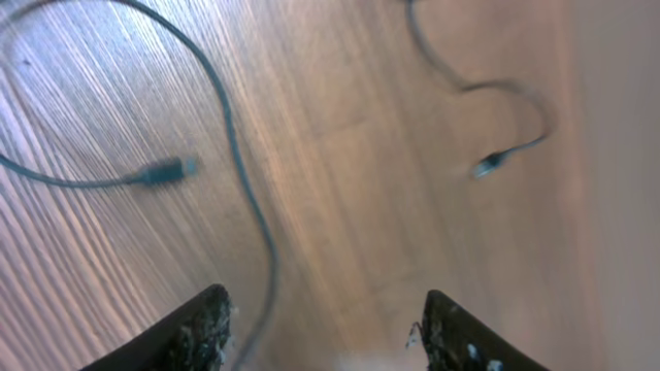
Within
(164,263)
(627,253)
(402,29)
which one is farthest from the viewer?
(627,253)

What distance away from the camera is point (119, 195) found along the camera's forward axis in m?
0.236

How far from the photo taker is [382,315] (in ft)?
1.126

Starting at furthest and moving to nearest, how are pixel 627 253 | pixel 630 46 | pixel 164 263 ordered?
pixel 627 253 > pixel 630 46 > pixel 164 263

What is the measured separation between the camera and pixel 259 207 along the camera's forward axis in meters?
0.276

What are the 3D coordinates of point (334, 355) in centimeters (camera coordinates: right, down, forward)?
(0.4, 16.6, 32.8)

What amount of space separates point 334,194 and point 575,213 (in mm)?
357

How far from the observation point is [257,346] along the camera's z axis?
11.59 inches

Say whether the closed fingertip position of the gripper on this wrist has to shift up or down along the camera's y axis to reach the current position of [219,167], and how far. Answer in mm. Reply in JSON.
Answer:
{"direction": "up", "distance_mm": 48}

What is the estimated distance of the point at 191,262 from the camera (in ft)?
0.858

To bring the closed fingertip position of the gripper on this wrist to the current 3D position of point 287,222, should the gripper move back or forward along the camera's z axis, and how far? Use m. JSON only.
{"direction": "forward", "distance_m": 0.192}

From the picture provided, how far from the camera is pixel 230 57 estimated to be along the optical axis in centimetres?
25.0

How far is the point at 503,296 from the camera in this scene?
0.412 metres

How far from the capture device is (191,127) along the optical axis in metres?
0.247

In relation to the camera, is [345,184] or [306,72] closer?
[306,72]

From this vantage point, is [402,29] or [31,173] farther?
[402,29]

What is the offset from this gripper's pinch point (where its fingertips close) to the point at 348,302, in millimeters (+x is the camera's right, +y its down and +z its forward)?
(18, 79, 229)

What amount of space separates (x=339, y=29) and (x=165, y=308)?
266mm

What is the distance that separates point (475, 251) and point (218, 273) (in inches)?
11.07

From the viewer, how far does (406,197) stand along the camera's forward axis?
0.333 metres

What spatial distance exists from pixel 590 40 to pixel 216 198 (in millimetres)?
428

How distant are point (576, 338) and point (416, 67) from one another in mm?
474

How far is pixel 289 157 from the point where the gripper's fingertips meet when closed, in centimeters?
19.6

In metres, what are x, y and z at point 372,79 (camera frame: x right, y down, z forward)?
(0.038, -0.095, 0.299)

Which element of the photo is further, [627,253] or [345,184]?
[627,253]

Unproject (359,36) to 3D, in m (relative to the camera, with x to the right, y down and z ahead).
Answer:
(0.025, -0.129, 0.288)

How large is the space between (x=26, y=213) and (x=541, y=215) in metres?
0.508
